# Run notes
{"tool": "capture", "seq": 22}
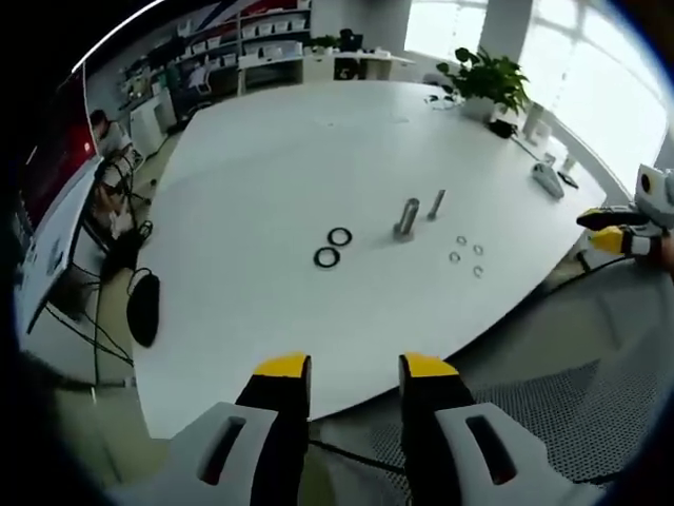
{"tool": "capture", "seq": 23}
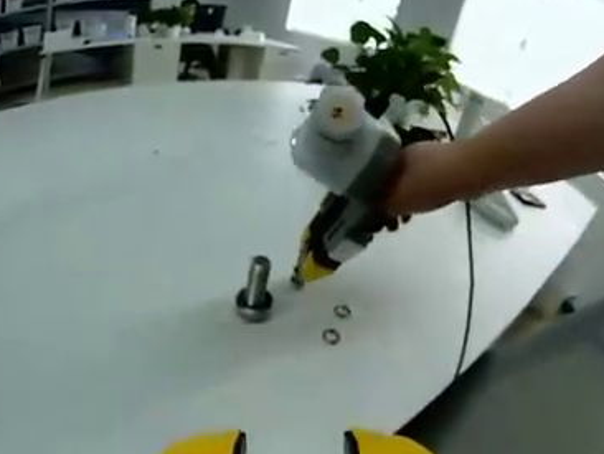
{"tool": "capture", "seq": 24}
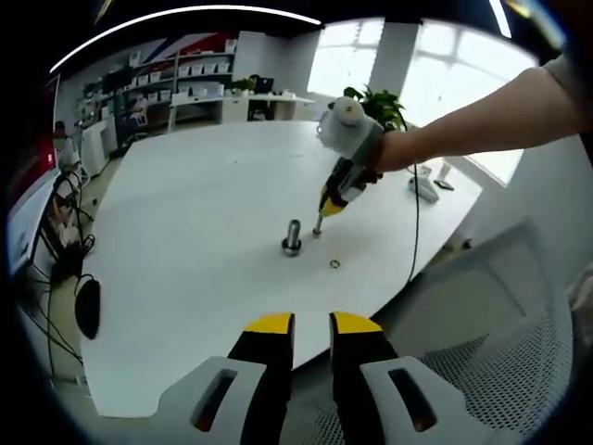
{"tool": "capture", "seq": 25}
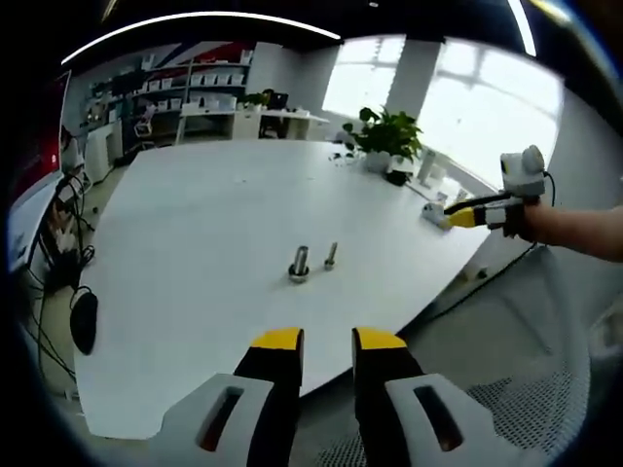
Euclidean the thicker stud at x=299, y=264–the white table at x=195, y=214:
30 centimetres
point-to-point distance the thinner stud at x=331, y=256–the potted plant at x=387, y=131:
78 centimetres
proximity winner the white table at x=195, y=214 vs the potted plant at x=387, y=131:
the white table
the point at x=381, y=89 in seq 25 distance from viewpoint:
267 centimetres
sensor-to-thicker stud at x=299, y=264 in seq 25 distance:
33 centimetres
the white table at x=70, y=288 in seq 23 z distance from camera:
31 centimetres
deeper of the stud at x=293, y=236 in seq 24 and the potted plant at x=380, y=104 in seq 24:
the potted plant
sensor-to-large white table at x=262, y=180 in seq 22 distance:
39 centimetres
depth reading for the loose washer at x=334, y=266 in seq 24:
35 centimetres
